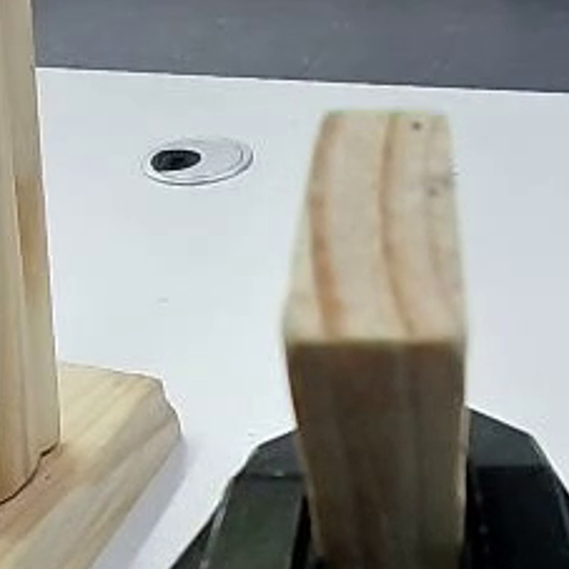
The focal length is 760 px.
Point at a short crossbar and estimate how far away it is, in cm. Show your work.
Pixel: (384, 256)
Edges: (315, 532), (463, 529)
Span in pixels = √((463 - 315)² + (532 - 529)²) = 148 px
Actual span ≈ 1.3 cm
Distance = focal length · actual span / span in pixels = 760 · 1.3 / 148 = 6.7 cm
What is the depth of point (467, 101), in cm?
48.3
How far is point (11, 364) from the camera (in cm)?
18.7
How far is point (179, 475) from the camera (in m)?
0.250
